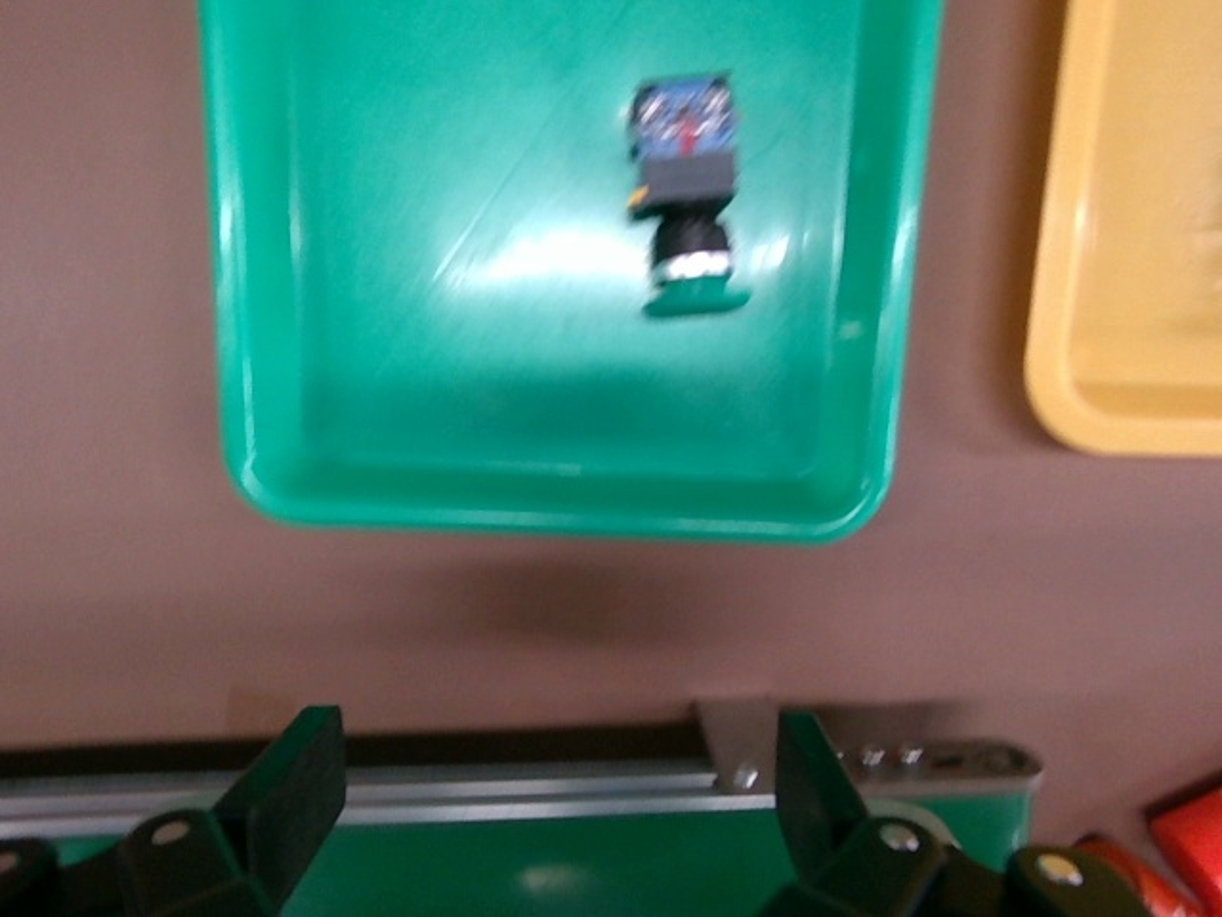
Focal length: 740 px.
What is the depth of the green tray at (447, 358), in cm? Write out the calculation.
Physical size ≈ 25.2 cm
Opposite edges: (216, 270), (911, 270)
Apparent size = 911 - 216 = 695 px
Distance = focal length · physical size / apparent size = 740 · 25.2 / 695 = 26.8 cm
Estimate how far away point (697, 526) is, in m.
0.283
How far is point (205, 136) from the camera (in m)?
0.259
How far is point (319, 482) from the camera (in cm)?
28.8
